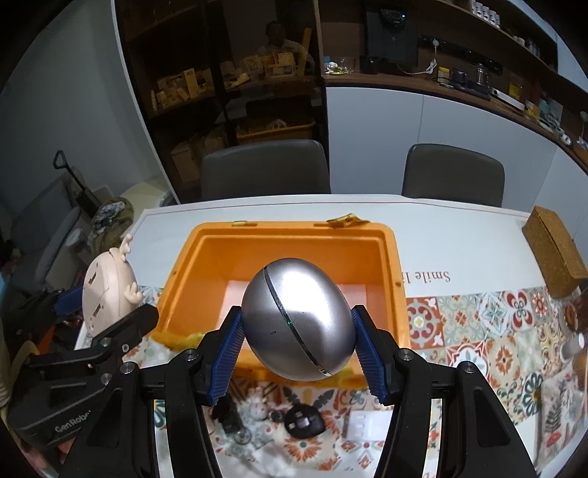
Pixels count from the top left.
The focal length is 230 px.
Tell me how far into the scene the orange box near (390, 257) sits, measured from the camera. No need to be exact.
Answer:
Roughly 26 cm.
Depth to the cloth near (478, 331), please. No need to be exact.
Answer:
Roughly 30 cm.
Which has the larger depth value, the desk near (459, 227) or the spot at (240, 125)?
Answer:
The spot at (240, 125).
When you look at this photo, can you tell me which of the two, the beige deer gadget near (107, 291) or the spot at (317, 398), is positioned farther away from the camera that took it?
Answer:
The spot at (317, 398).
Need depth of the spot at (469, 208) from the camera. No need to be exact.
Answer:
Roughly 50 cm.
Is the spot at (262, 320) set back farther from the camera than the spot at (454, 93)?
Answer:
No.
